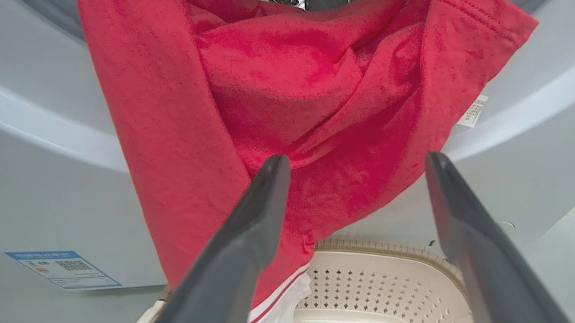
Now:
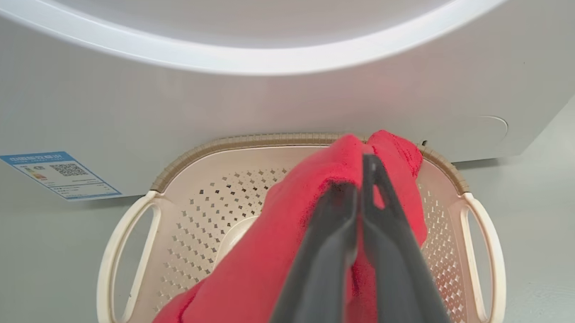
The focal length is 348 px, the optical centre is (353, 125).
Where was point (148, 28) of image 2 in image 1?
hidden
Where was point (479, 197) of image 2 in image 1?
hidden
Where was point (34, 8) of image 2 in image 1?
[67, 132]
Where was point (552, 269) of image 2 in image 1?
out of view
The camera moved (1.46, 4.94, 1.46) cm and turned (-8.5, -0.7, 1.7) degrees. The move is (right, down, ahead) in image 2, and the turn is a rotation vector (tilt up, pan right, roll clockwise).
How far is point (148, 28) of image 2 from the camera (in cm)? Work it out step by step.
Match in image 1: hidden, so can't triangulate
Estimated depth ≈ 23.6 cm
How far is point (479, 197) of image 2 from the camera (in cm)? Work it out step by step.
Match in image 1: hidden, so can't triangulate
Estimated depth ≈ 46.0 cm
